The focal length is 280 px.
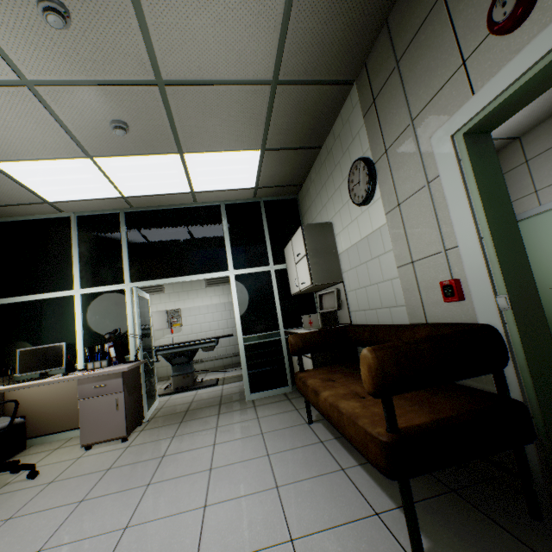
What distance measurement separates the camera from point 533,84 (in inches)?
51.4

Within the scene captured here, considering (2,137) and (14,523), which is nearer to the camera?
(14,523)

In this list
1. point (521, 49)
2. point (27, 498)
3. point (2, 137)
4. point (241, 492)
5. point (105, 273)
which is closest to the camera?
point (521, 49)

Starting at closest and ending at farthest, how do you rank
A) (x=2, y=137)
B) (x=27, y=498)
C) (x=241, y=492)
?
(x=241, y=492) → (x=27, y=498) → (x=2, y=137)

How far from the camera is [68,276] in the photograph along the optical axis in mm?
4195

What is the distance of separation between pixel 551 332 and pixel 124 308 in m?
6.45

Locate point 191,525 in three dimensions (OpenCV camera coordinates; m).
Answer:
(-0.52, 1.54, 1.71)

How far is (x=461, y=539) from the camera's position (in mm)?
1323

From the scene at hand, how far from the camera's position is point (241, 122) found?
2980mm

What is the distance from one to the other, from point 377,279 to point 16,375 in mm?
4956

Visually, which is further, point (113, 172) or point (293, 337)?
point (113, 172)

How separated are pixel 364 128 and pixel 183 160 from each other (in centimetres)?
220

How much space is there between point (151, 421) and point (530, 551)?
4109 millimetres

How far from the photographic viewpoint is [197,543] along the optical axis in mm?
1555

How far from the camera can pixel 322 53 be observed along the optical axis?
7.61 ft

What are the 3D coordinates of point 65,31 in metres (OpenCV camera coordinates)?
(-1.43, -1.66, 1.87)

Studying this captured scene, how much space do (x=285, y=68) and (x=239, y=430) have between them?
3.65 meters

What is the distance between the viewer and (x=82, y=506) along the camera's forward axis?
2.10 m

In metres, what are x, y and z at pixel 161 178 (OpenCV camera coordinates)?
(-1.57, -1.34, 3.78)

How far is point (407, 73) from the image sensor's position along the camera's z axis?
1.99 metres

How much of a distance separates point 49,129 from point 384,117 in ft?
10.2

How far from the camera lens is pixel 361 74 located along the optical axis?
2557 millimetres

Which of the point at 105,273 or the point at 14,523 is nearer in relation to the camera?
the point at 14,523
